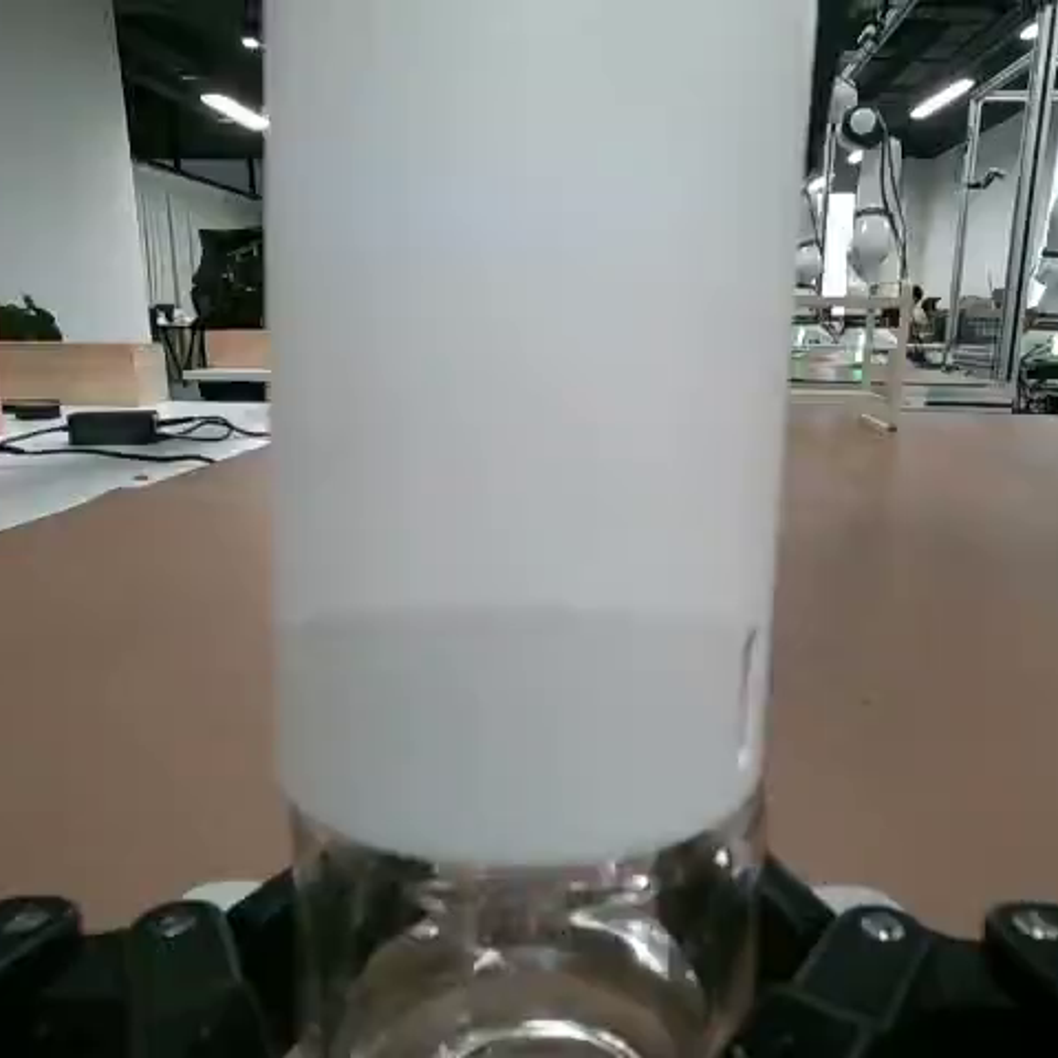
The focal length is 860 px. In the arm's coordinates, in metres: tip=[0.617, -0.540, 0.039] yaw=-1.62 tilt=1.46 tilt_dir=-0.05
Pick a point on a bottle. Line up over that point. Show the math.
Bottle: pixel (532, 208)
Where the gripper would land: (558, 1004)
Offset right in the image ≈ 0.003 m
Offset up in the image ≈ -0.059 m, ignoring height (the point only appears above the landing spot because of the viewpoint)
Image right, in the arm's axes = (cos(yaw), sin(yaw)) = (cos(-1.62), sin(-1.62)) = (-0.049, -0.999)
Image up, in the arm's axes = (-sin(yaw), cos(yaw)) = (0.999, -0.049)
Move = offset right × image right + offset up × image up = 0.003 × (-0.049, -0.999) + (-0.059) × (0.999, -0.049) = (-0.059, 0.000) m
Target = tip + move = (0.617, -0.540) + (-0.059, 0.000) = (0.558, -0.540) m
Length of the move = √((-0.059)² + 0.000²) = 0.059 m
Lined up already (within 0.02 m)? 0.059 ≥ 0.02, so no
